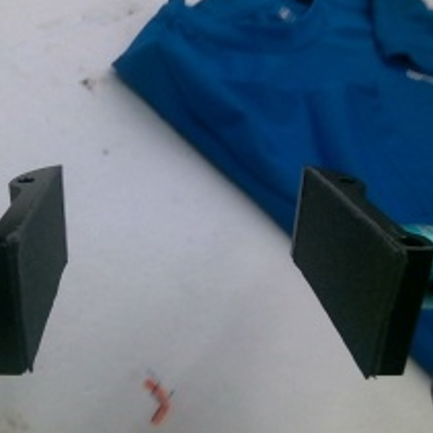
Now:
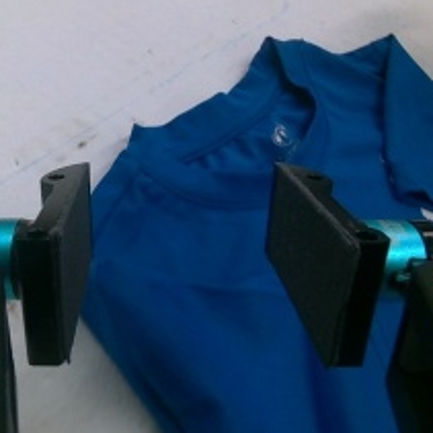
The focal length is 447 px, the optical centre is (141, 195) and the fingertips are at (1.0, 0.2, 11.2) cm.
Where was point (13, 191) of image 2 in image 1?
[82, 33]
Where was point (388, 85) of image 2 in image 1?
out of view
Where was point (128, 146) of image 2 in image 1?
[168, 3]
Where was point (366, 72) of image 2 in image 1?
out of view
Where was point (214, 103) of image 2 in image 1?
out of view
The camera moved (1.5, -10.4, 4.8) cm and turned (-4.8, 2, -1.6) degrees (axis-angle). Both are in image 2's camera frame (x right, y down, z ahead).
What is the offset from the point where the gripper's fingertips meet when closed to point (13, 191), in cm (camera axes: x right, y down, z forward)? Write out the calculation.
Match in image 1: (82, 33)
Lens distortion: small
With the camera's turn undone = (82, 33) rotated by (4.8, -2, 1.6) degrees = (69, -14)
Shift in y = -14 - 191 = -205 px
Pixels from centre = -14 - 195 = -209 px
Depth = (focal length * move down - pixels from centre * move ahead) / shift = (447 * (-10.4) - (-209) * 4.8) / (-205) = (-4648.8 - (-1003.2)) / (-205) = -3645.6 / (-205) = 17.8 cm
Right of the camera = (x - centre x) * depth / focal length = (13 - 141) * 17.8 / 447 = -5.1 cm
Down from the camera = (y - centre y) * depth / focal length = (191 - 195) * 17.8 / 447 = -0.2 cm
From the fingertips = (right, down, depth) - fingertips = (-5.1, -0.2, 17.8) - (1.0, 0.2, 11.2) = (-6.1, -0.4, 6.6) cm
Between the fingers? no
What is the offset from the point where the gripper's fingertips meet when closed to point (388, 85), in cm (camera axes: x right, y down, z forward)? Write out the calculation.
Match in image 1: out of view, so can't triangulate
Estimated depth ~ 26.7 cm
Right of the camera = (x - centre x) * depth / focal length = (388 - 141) * 26.7 / 447 = 14.8 cm
Down from the camera = (y - centre y) * depth / focal length = (85 - 195) * 26.7 / 447 = -6.6 cm
From the fingertips = (right, down, depth) - fingertips = (14.8, -6.6, 26.7) - (1.0, 0.2, 11.2) = (13.8, -6.8, 15.5) cm
Between the fingers? no
